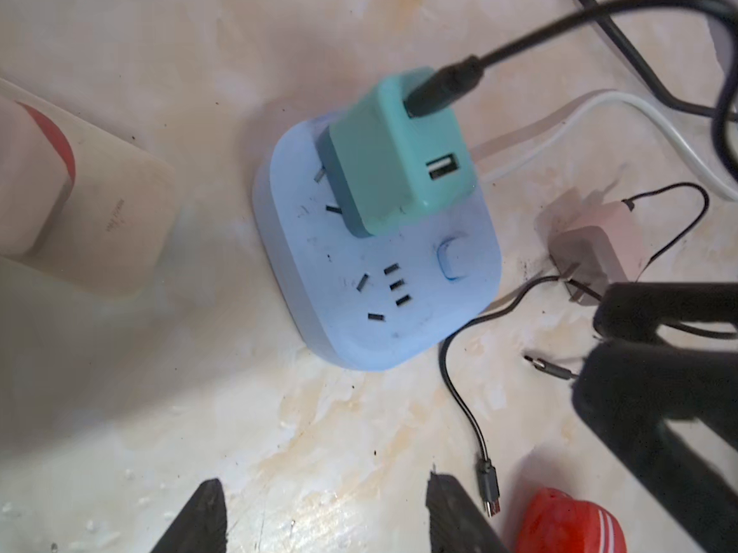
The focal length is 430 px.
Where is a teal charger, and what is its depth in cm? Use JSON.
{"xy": [398, 157], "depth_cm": 12.2}
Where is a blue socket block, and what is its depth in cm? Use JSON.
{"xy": [366, 314], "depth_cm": 16.3}
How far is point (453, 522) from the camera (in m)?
0.078
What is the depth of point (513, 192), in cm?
24.7
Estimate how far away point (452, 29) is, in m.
0.241
